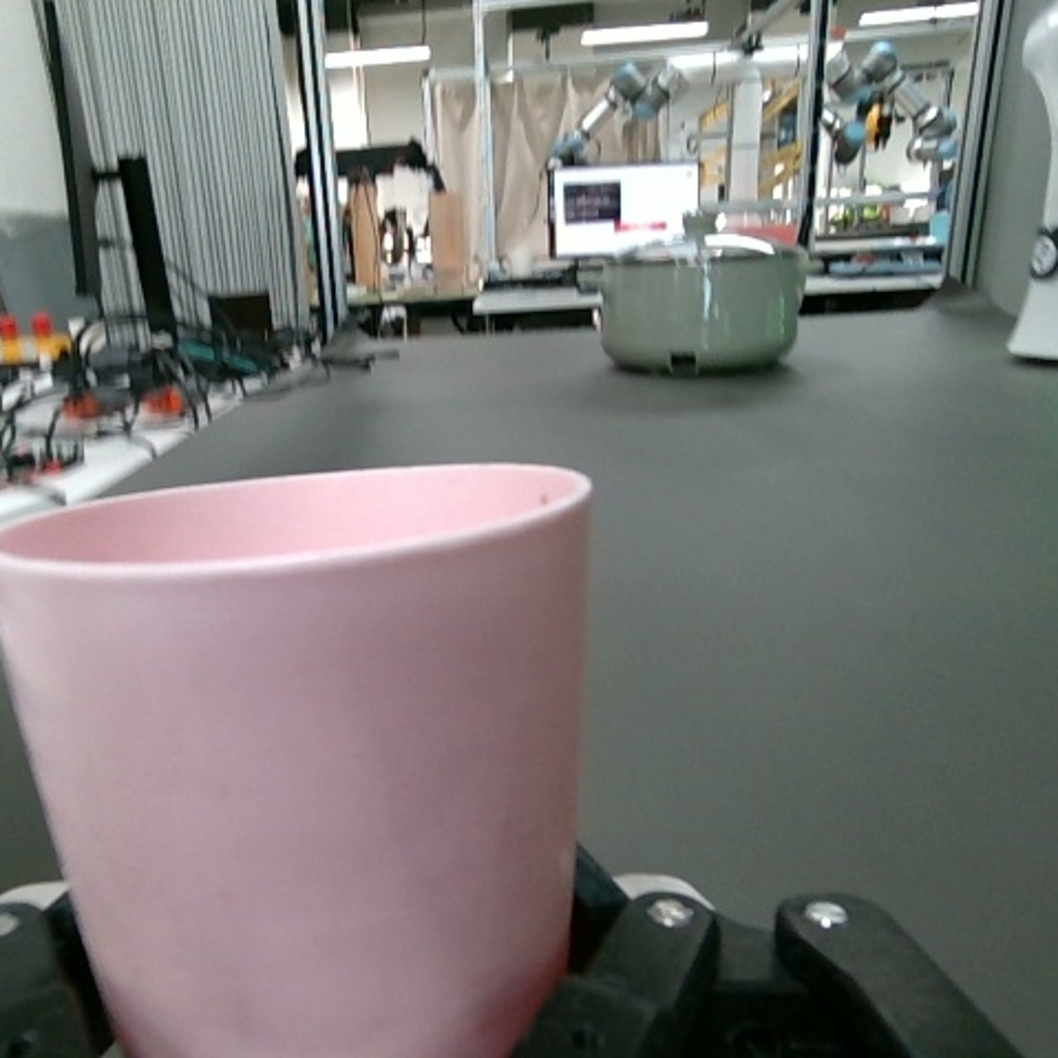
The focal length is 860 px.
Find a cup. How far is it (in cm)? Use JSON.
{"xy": [310, 749], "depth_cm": 9.4}
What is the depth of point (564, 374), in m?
1.132
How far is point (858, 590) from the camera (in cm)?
41.4
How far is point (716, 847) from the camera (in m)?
0.248
